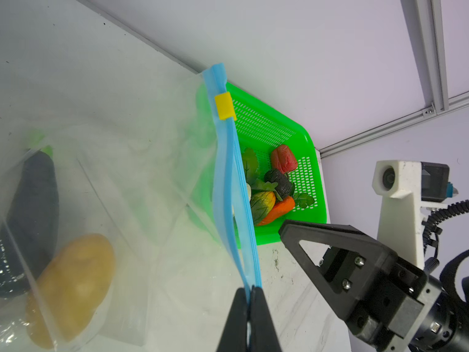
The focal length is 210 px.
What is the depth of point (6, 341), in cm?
19.5
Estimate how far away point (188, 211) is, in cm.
36.3
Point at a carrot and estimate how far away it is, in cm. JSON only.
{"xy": [283, 207], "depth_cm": 50.2}
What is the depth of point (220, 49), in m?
0.429
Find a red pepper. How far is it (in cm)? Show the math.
Position in the image: (283, 159)
Endpoints: (277, 148), (288, 171)
Size in pixels = √((288 − 277)² + (171 − 148)²) = 25 px
Actual size ≈ 6.7 cm
Distance from the camera = focal length × actual size / size in pixels = 210 × 6.7 / 25 = 56.3 cm
